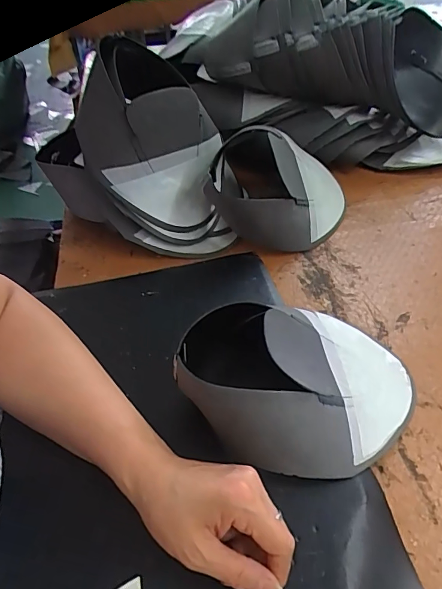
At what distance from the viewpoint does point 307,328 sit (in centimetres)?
44.6

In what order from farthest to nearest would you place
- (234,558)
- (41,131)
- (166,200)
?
(41,131) > (166,200) > (234,558)

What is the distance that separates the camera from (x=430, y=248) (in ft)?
1.96

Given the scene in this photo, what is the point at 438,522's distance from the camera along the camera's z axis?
1.193 feet

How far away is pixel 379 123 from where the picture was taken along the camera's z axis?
708 millimetres

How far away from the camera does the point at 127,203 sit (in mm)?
552

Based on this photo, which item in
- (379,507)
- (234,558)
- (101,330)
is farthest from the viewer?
(101,330)

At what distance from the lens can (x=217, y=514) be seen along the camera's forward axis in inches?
11.66

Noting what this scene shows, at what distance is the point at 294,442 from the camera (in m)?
0.35

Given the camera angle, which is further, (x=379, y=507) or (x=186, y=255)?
(x=186, y=255)

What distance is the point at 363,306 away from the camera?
52.8 cm

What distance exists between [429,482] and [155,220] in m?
0.42

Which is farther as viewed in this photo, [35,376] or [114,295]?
[114,295]

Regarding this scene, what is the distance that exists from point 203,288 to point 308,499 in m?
0.27

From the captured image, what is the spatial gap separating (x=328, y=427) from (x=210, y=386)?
0.361 feet

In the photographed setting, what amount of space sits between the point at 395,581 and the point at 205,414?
0.19 m

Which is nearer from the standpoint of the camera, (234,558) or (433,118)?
(234,558)

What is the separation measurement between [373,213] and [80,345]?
0.47m

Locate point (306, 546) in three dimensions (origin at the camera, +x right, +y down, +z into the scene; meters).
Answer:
(0.066, 0.194, 0.334)

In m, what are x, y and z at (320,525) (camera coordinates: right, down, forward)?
(0.079, 0.183, 0.342)

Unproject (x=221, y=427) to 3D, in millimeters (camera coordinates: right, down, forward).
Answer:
(1, 113, 368)

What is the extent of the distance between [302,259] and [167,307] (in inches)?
7.84

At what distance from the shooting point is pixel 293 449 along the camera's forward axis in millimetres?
351
